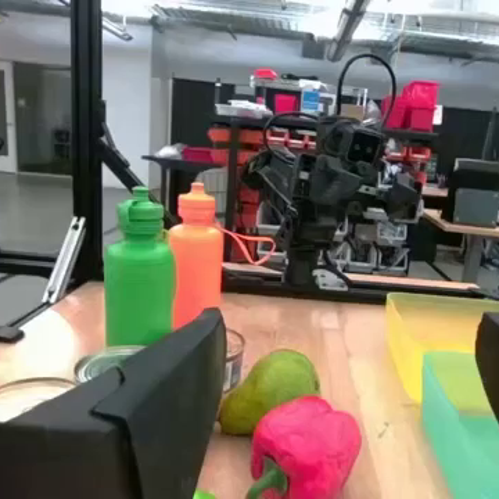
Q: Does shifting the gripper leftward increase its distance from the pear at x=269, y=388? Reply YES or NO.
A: NO
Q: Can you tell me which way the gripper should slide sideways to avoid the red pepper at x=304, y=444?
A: Right
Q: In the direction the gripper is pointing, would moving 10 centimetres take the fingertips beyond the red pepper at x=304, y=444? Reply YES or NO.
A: NO
